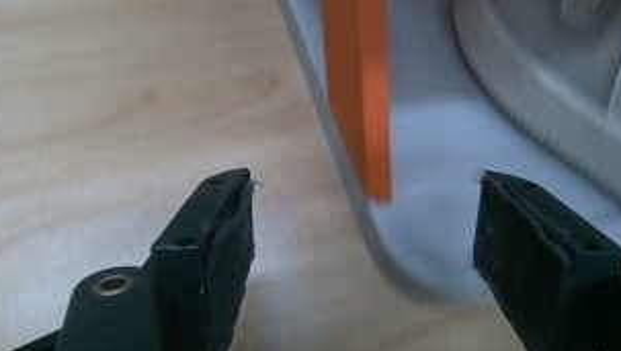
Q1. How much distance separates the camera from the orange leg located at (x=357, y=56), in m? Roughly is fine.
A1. 0.11 m

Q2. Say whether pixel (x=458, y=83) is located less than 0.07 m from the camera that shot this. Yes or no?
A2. no

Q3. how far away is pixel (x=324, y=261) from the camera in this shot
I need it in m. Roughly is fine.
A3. 0.12 m

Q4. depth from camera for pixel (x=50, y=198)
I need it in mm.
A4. 126 mm

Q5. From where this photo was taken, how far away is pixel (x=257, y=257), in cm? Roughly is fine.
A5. 12 cm

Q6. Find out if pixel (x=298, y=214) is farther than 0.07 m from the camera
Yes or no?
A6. yes

